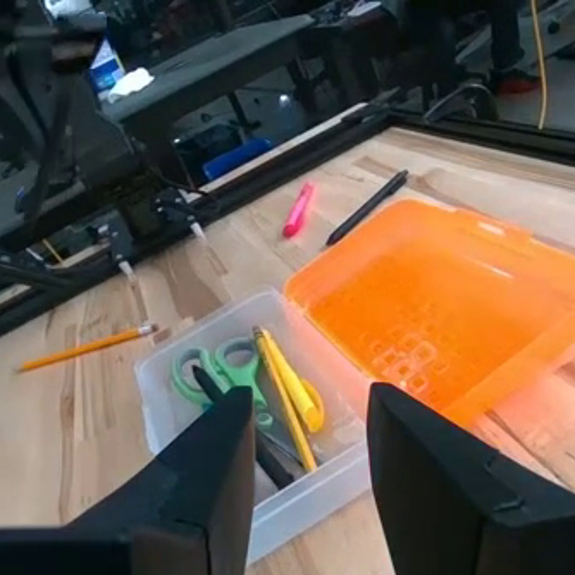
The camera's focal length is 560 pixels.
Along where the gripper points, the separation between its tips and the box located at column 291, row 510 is 0.130 metres.
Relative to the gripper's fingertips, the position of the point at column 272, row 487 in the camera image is lower.
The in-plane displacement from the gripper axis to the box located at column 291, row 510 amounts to 0.008 metres to the right and 0.136 metres down.
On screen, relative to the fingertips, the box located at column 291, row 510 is lower.
